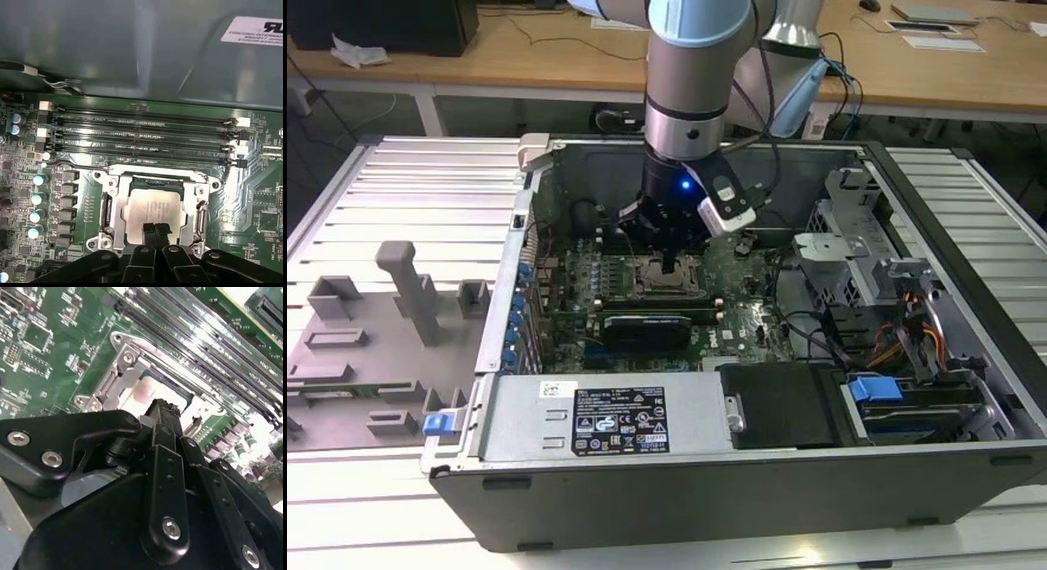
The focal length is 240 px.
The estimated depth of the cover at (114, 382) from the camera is 16.6 centimetres.
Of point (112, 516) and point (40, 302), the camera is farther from point (40, 302).
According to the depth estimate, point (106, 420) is 10.2 centimetres from the camera.
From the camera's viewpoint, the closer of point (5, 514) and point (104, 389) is point (5, 514).
